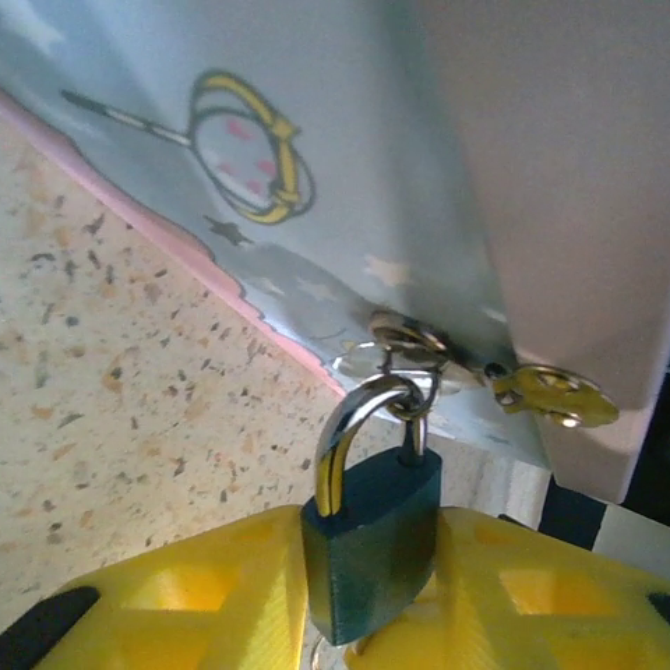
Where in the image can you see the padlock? (371, 538)
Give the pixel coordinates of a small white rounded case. not found
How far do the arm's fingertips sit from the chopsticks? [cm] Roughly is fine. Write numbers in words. not visible
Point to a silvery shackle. (341, 436)
